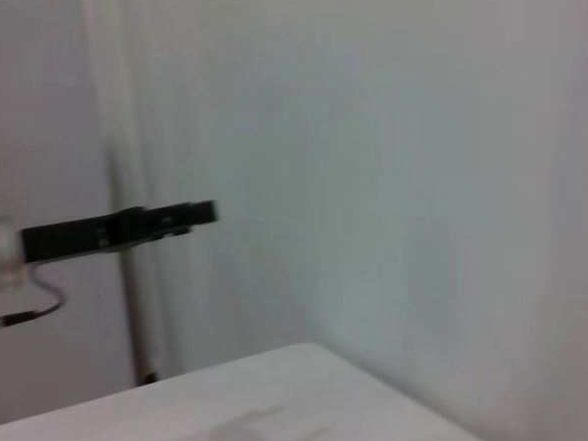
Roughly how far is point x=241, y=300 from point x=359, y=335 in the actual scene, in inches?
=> 12.9 in
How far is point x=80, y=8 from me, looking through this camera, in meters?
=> 1.324 m
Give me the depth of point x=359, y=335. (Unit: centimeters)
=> 71.3 cm
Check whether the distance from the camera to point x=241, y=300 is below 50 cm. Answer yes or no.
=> No
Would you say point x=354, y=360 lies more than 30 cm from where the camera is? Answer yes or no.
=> Yes
